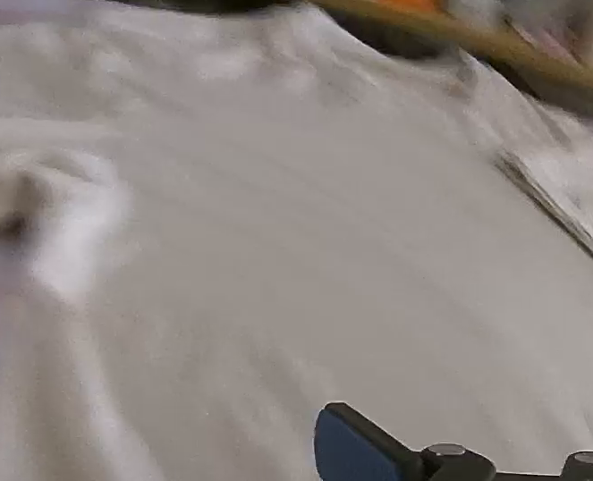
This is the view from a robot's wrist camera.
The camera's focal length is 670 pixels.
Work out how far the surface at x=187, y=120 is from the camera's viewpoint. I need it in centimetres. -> Roughly 36.9 cm from the viewpoint.
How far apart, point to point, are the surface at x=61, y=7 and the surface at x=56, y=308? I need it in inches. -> Roughly 11.6 in.
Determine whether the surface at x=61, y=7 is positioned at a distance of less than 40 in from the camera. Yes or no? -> Yes.
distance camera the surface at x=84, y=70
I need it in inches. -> 14.9 in from the camera.
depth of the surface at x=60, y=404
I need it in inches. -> About 8.2 in from the camera.
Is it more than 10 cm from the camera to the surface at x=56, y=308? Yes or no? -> Yes.
